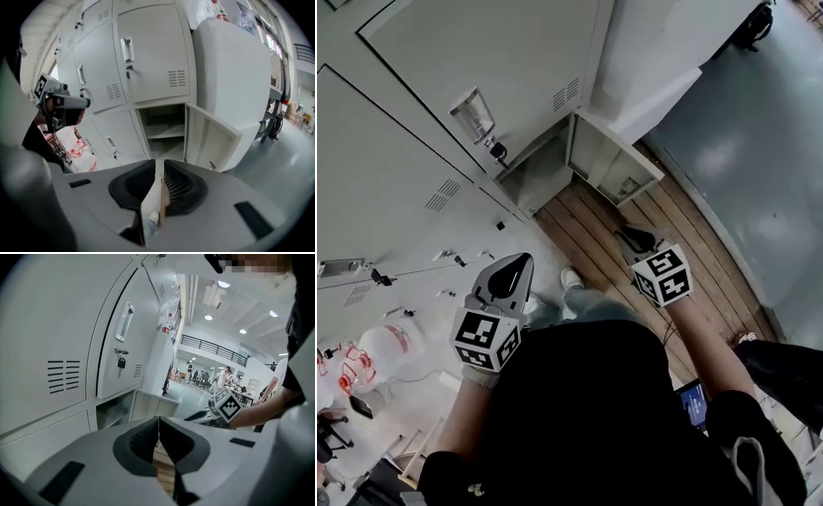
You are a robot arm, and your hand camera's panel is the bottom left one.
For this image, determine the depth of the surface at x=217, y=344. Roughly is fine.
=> Around 428 cm
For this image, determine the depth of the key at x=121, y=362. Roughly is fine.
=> Around 19 cm
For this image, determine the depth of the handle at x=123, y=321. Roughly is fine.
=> Around 17 cm
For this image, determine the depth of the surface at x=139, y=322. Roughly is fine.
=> Around 24 cm
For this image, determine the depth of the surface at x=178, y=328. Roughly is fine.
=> Around 473 cm
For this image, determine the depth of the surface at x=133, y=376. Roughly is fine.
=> Around 35 cm
